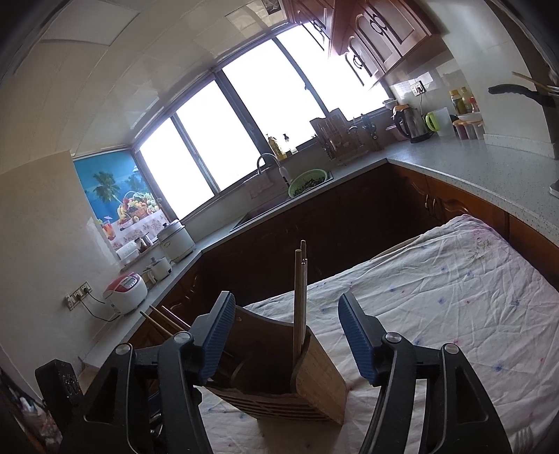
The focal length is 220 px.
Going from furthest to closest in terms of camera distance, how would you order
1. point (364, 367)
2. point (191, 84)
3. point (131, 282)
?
point (191, 84) → point (131, 282) → point (364, 367)

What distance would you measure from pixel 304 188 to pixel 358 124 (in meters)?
0.641

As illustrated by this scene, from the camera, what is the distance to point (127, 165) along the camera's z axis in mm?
1847

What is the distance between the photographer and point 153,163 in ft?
6.842

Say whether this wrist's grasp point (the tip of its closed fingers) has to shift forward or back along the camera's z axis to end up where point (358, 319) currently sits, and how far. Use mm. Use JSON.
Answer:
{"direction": "back", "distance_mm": 40}

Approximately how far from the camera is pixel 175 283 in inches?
47.44

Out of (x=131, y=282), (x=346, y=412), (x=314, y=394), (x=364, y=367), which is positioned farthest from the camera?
(x=131, y=282)

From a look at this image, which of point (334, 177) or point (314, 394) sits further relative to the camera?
point (334, 177)

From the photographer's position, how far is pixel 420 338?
0.770ft

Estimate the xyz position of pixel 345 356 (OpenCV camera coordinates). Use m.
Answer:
(0.093, 0.178, 0.286)

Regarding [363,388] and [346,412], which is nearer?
[346,412]

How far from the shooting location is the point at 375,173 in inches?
43.98

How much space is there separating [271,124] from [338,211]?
3.678ft

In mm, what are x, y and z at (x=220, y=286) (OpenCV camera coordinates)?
(-489, 361, 1573)

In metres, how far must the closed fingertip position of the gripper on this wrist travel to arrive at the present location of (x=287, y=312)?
0.354

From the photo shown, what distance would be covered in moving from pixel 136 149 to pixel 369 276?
2.762m

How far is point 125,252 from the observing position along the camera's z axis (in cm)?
144.0

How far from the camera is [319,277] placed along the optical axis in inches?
58.03

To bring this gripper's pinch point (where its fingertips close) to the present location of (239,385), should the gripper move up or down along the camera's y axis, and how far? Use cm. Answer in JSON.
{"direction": "down", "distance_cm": 11.3}

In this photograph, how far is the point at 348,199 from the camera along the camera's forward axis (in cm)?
121.3

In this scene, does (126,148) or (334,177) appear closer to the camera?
(334,177)

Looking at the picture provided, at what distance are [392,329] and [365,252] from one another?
111.8cm

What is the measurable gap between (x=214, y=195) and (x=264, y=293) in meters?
1.166

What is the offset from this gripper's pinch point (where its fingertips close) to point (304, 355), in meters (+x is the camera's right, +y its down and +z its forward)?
(0.017, 0.068, 0.045)

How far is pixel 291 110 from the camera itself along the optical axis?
1.691m

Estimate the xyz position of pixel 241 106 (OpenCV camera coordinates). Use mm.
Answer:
(-407, -1265, 1730)

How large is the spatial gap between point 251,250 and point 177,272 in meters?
0.546
